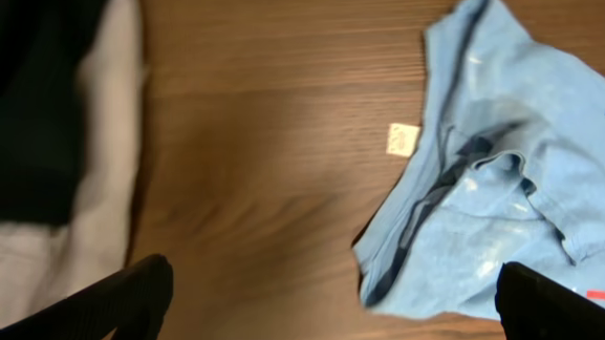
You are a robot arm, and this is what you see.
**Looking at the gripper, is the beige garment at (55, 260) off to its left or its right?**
Left.

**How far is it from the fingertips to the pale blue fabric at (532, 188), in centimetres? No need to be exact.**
23 centimetres.

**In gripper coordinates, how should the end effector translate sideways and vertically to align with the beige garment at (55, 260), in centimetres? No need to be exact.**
16 centimetres left, 7 centimetres down.

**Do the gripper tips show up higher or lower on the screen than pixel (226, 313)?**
Higher.

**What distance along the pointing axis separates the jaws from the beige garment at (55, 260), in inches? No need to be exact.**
3 inches.

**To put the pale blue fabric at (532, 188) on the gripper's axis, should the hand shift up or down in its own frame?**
Down.

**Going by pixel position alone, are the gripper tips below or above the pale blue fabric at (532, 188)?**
Below.

